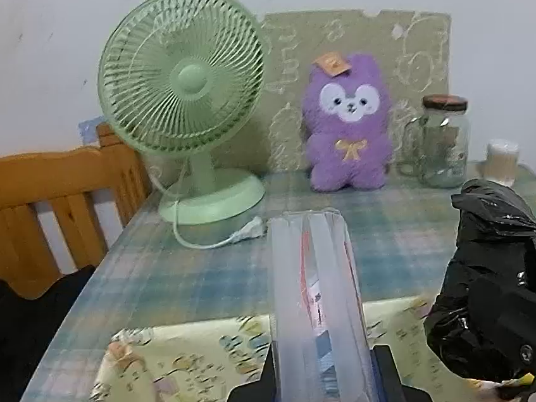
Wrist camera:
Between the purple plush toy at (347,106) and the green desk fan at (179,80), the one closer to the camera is the green desk fan.
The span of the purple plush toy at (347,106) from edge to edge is 5.0 inches.
